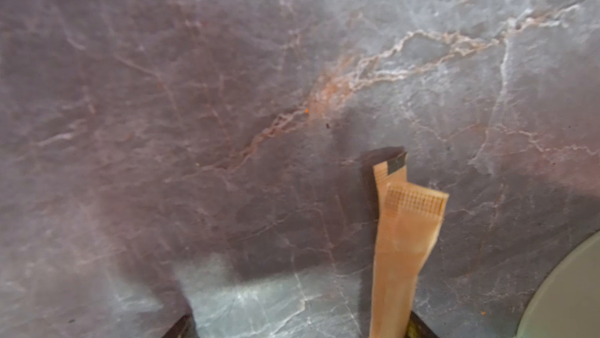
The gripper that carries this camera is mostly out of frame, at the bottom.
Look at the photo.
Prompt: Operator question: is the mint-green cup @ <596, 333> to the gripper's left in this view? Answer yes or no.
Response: no

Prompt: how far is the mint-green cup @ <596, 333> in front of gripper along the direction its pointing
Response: approximately 0.009 metres

